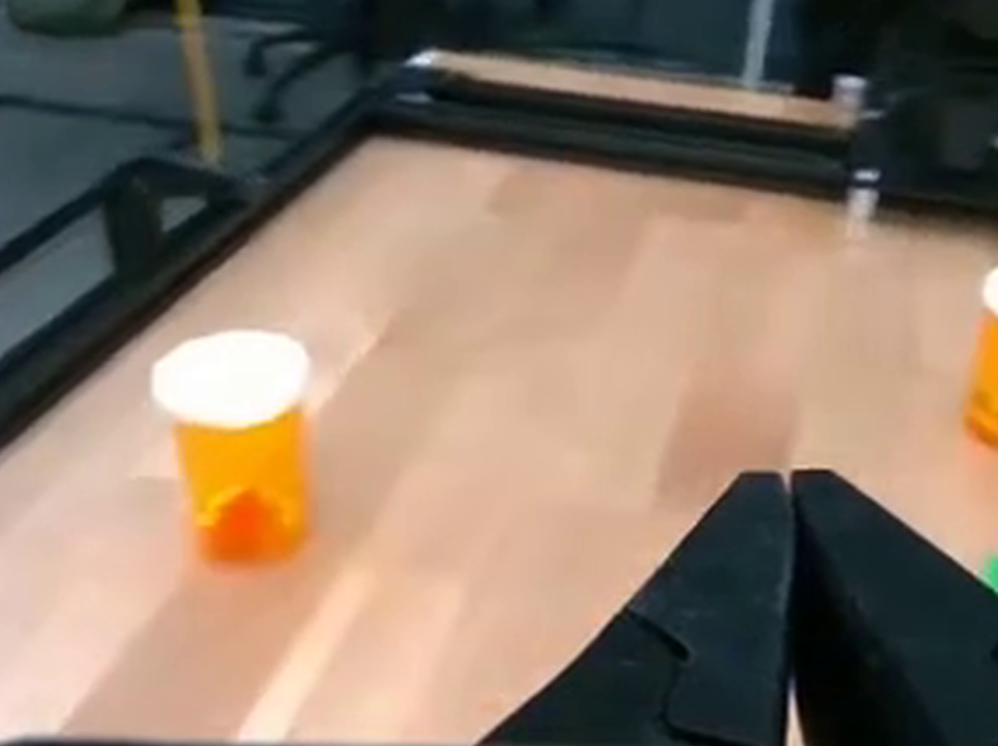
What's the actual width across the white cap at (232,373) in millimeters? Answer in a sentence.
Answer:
It's about 47 mm across.
